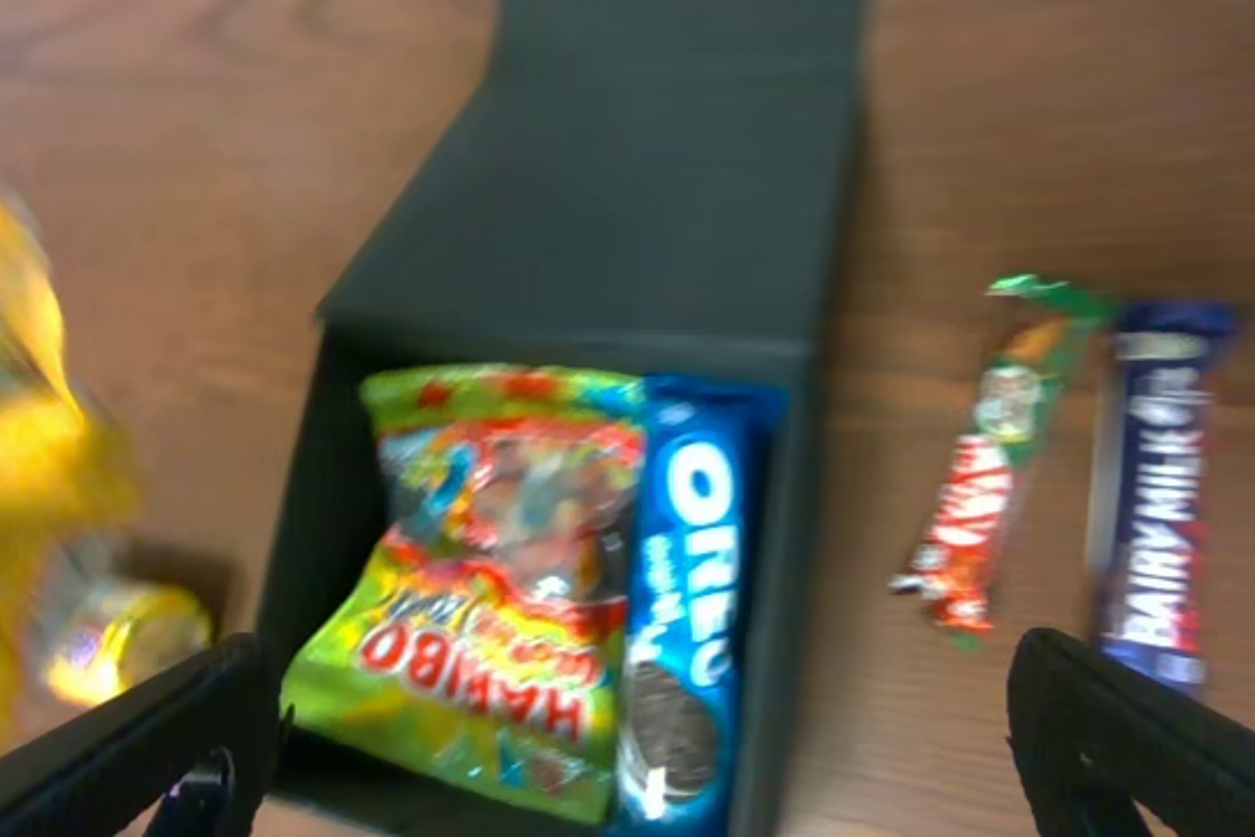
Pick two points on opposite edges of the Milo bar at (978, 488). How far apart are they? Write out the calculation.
Real size ~ 13.7 cm
Edge pixels: (931, 617), (1055, 281)
Apparent size = sqrt((1055 - 931)**2 + (617 - 281)**2) = 358 px
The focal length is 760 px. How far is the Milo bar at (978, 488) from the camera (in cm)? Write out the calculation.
Depth = focal length * real size / apparent size = 760 * 13.7 / 358 = 29.1 cm
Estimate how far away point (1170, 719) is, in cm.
6.9
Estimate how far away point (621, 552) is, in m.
0.316
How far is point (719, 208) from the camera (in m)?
0.300
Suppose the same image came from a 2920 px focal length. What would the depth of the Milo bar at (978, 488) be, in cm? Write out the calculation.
Depth = focal length * real size / apparent size = 2920 * 13.7 / 358 = 111.7 cm
